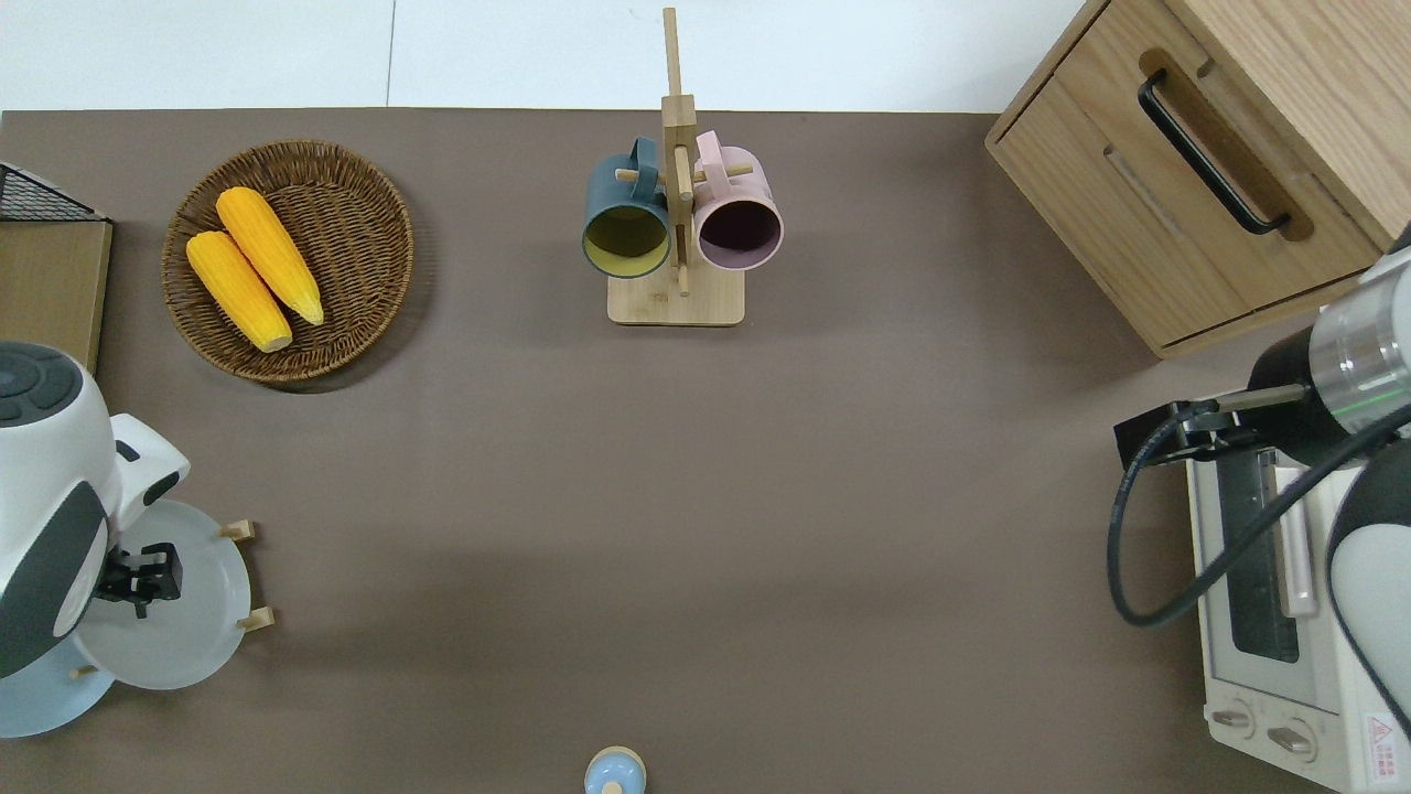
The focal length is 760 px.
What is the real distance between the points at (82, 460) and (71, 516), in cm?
3.4
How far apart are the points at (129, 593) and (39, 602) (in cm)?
25.9
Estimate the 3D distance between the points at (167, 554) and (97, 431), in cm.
21.3
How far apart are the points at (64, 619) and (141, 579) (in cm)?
24.9
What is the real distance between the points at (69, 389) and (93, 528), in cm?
8.0
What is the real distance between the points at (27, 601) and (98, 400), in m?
0.116
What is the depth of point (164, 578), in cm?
61.6
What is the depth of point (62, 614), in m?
0.420
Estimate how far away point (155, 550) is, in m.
0.614
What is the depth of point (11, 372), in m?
0.412
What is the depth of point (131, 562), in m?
0.602
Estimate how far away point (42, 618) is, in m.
0.401
